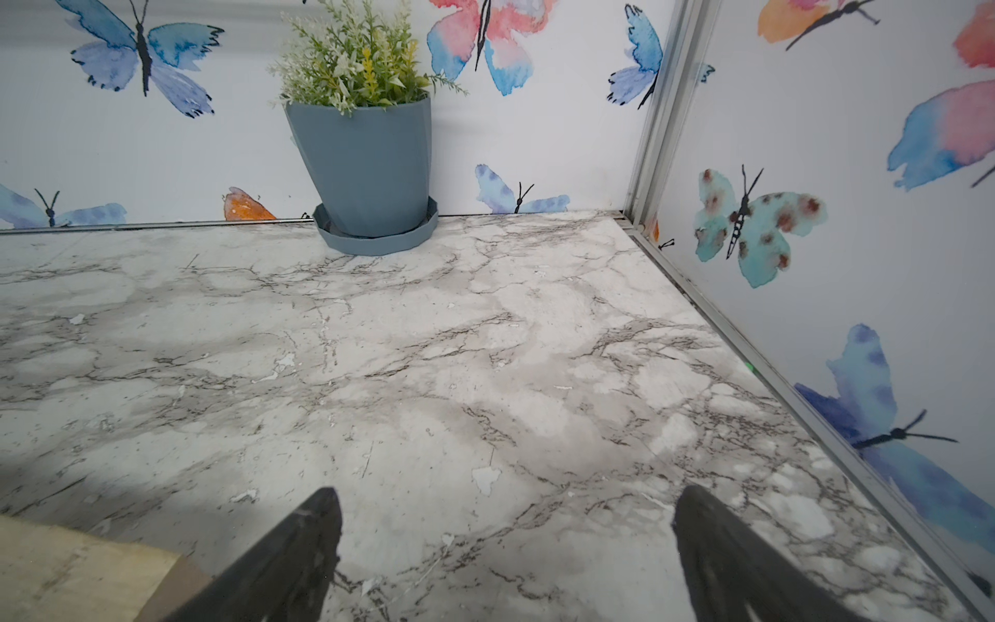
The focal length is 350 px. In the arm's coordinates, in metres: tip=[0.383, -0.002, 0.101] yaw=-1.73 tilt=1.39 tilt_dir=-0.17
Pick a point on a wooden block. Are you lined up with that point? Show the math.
Wooden block: at (88, 579)
Where the gripper would land if it went straight down: (489, 617)
Offset right in the image ~ -0.140 m
Offset up in the image ~ -0.003 m
Image right, in the arm's axes = (cos(yaw), sin(yaw)) = (cos(-1.73), sin(-1.73)) = (-0.159, -0.987)
Image up, in the arm's axes = (-sin(yaw), cos(yaw)) = (0.987, -0.159)
Move = offset right * image right + offset up * image up = -0.140 * (-0.159, -0.987) + (-0.003) * (0.987, -0.159) = (0.019, 0.139) m
New position = tip + move = (0.383, -0.002) + (0.019, 0.139) = (0.402, 0.137) m
Length of the move = sqrt(0.019**2 + 0.139**2) = 0.140 m
Lined up (within 0.02 m)? 0.140 >= 0.02, so no
